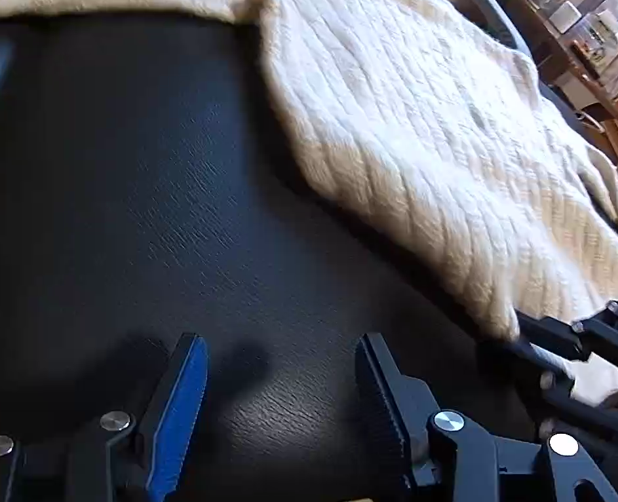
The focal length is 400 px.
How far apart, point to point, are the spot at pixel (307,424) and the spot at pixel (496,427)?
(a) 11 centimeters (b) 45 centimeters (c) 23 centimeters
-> (a)
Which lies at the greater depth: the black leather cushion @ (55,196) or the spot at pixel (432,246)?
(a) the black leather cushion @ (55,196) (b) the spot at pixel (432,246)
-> (b)
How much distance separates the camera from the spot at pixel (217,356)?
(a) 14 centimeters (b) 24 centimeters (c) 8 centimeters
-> (a)
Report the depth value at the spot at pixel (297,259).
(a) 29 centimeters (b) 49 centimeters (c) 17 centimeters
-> (c)
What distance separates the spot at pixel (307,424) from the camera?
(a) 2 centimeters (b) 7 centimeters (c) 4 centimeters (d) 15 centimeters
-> (d)
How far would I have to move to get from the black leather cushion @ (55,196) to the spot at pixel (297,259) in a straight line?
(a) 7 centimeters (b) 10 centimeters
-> (b)
